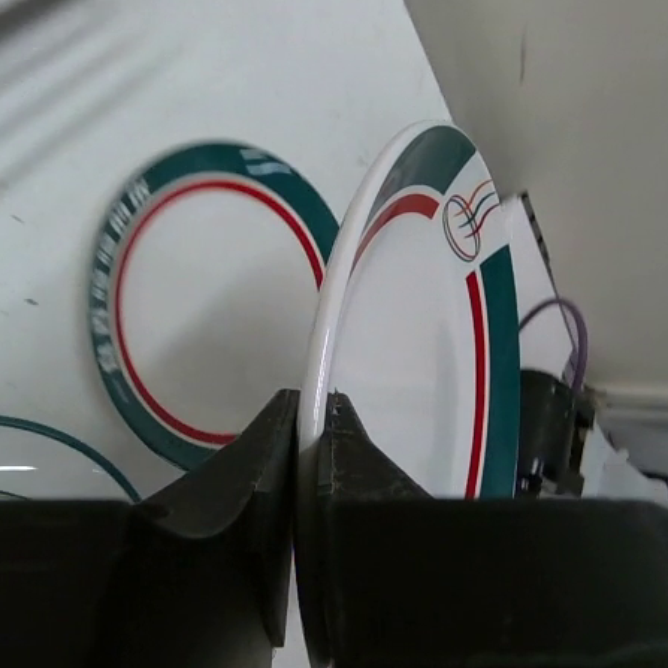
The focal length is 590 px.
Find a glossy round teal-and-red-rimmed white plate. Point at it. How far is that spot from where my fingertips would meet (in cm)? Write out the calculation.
Where the fingertips would meet: pixel (311, 406), depth ≈ 14.9 cm
Glossy round teal-and-red-rimmed white plate: pixel (215, 238), depth ≈ 35.1 cm
Ahead = object depth - fingertip depth = 35.1 - 14.9 = 20.2 cm
Right of the fingertips ≈ -6.4 cm
Down from the fingertips ≈ -7.8 cm
Total distance = sqrt(ahead^2 + right^2 + down^2) = sqrt(20.2^2 + (-6.4)^2 + (-7.8)^2) = 22.6 cm
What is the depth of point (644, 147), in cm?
54.1
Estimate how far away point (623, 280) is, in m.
0.647
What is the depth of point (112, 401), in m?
0.298
